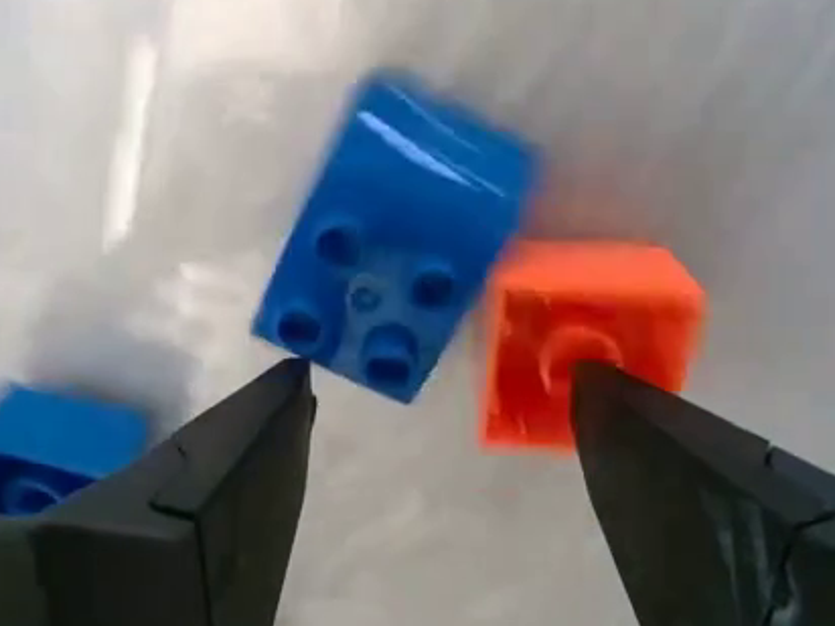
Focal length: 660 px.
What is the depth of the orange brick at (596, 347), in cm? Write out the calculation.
True span ~ 3.2 cm
Edge pixels: (487, 341), (693, 353)
Span in the image = sqrt((693 - 487)**2 + (353 - 341)**2) = 206 px
Depth = focal length * true span / span in the image = 660 * 3.2 / 206 = 10.3 cm
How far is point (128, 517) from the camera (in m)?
0.06
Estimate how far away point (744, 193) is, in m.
0.12
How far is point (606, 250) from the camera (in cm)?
11.6
